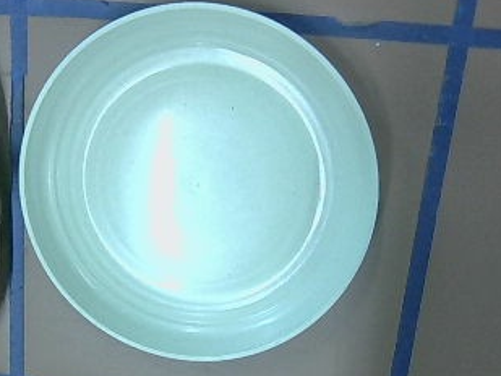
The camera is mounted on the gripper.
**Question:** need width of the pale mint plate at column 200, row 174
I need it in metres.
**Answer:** 0.194 m.

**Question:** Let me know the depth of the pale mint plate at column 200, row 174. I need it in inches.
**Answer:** 16.7 in.

